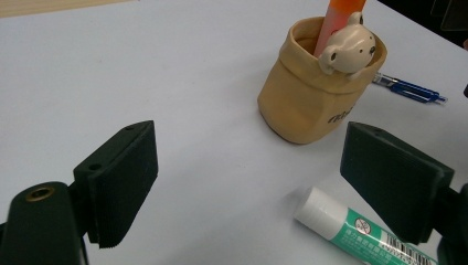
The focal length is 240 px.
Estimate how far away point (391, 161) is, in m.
0.078
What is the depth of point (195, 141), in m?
0.195
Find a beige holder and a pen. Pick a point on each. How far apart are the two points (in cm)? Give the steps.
Beige holder: at (307, 98), depth ≈ 17.0 cm
Pen: at (419, 94), depth ≈ 26.5 cm
Offset in the image plane ≈ 15.8 cm
Depth offset = 26.5 - 17.0 = 9.5 cm
Distance = √(offset in the image plane² + depth offset²) = √(15.8² + 9.5²) = 18.4 cm
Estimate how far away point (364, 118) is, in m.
0.240
